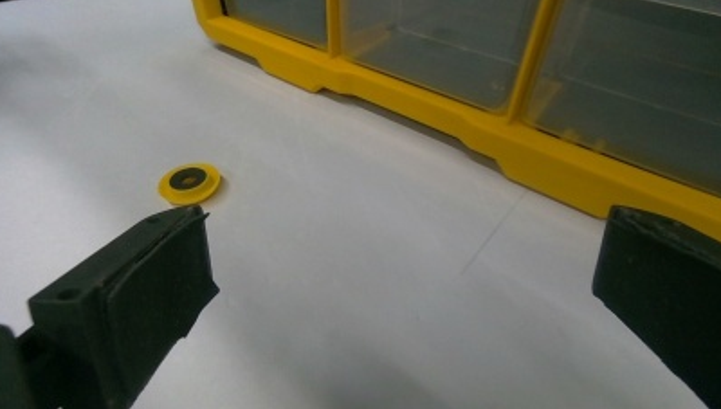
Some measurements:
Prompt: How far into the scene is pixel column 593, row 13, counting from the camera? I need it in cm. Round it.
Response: 15

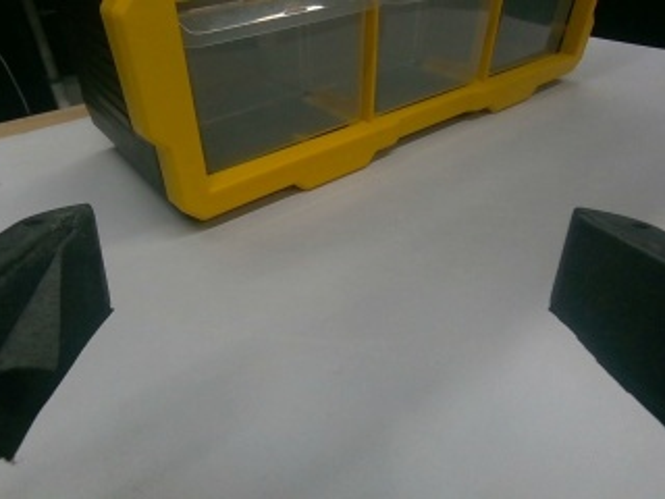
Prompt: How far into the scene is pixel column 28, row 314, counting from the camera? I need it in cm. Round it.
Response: 6

